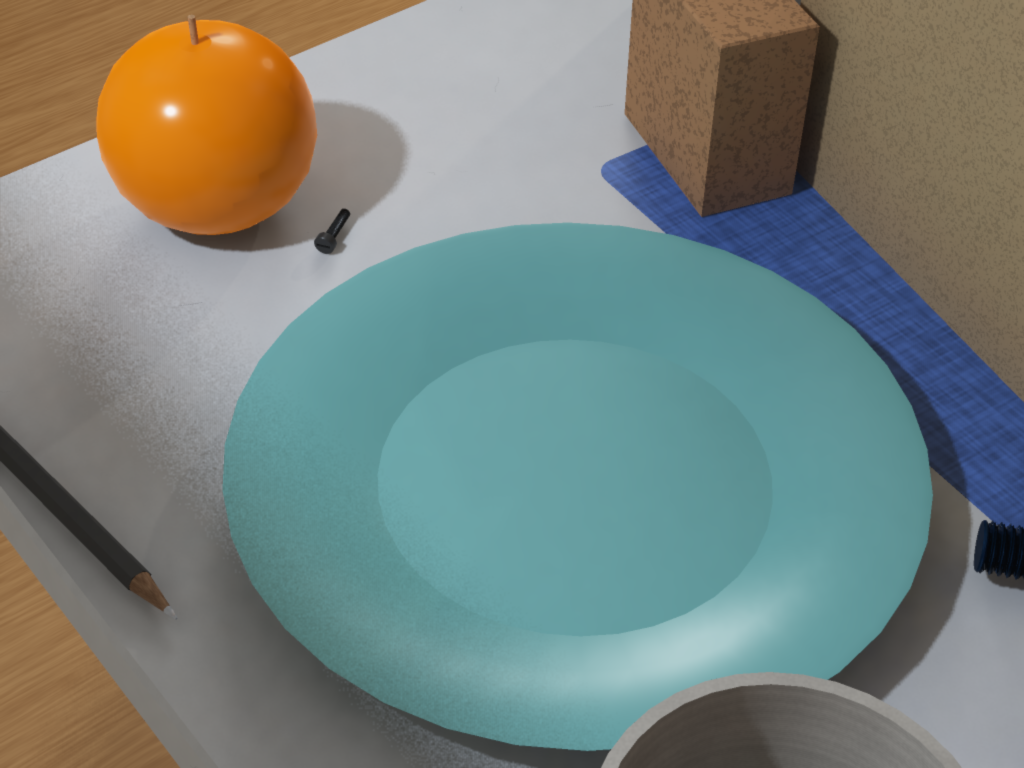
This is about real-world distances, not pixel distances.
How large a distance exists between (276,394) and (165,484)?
4.4cm

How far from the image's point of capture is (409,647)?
17.61 inches

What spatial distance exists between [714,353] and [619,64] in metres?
0.179

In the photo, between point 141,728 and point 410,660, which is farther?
point 141,728

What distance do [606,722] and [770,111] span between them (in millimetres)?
244

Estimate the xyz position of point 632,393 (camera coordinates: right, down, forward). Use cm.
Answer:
(3.9, 0.3, 52.9)

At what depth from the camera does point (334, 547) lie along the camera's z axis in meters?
0.474

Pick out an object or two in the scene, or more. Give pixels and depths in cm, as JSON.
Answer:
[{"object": "bolt", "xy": [329, 236], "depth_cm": 57.8}, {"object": "plate", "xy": [573, 480], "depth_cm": 50.2}]

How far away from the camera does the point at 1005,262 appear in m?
0.519

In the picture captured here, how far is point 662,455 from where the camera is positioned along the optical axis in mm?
510

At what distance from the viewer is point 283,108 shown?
553 mm

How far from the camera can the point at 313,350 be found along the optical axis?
52.6 cm

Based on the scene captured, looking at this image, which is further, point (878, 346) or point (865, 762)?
point (878, 346)

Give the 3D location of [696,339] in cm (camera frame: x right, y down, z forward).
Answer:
(6.1, -1.5, 54.1)

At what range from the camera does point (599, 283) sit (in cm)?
55.5

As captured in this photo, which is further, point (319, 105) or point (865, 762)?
point (319, 105)

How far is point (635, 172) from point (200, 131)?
0.551 feet

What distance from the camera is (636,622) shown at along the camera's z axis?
0.464 meters
